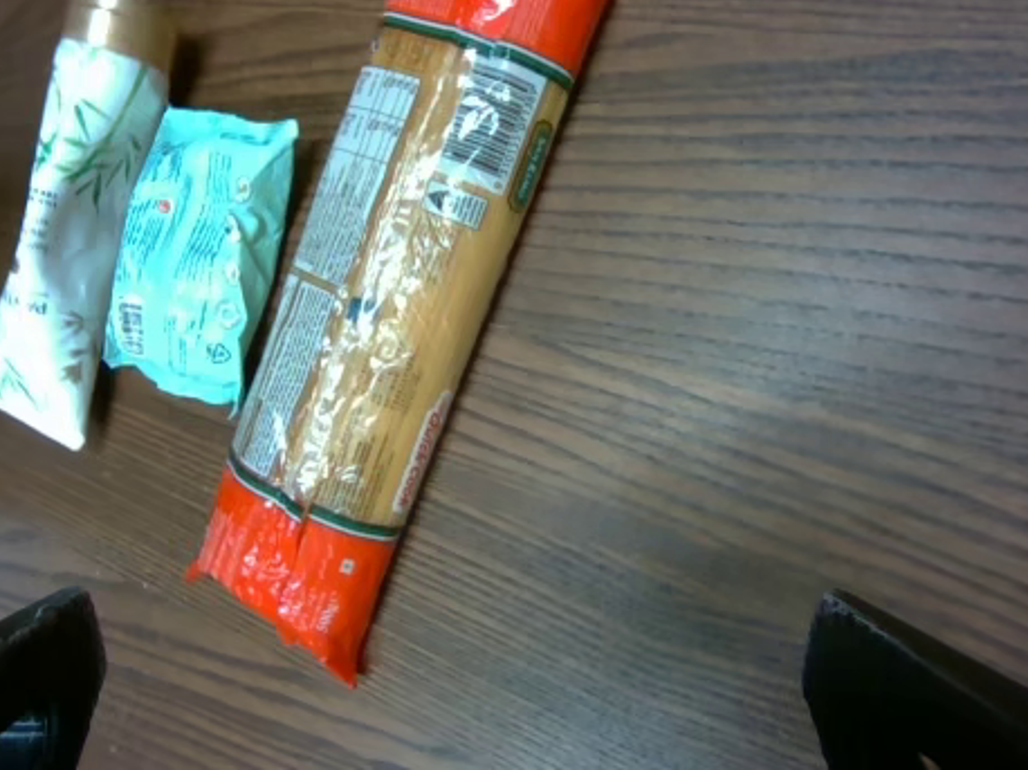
(1) the green packet at (203,232), width
Roughly is fine.
Solution: 7 centimetres
(2) Give me the depth of the green packet at (203,232). Roughly is fine.
Solution: 32 centimetres
(3) What's the distance from my viewpoint to the white tube at (30,376)? Roughly is fine.
Solution: 35 centimetres
(4) Along whichever side is longest, how long is the green packet at (203,232)? Roughly is fine.
Solution: 13 centimetres
